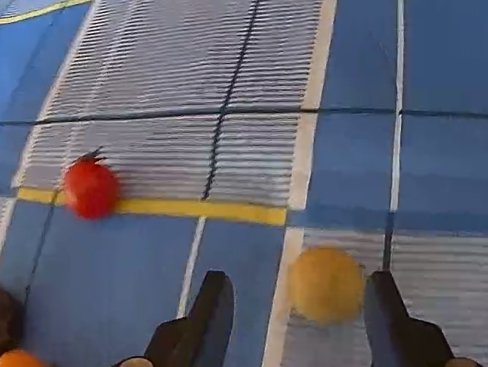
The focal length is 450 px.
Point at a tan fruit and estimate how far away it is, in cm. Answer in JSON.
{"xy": [326, 284], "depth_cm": 14.5}
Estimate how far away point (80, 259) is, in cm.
19.4
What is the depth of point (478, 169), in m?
0.166
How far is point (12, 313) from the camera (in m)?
0.178
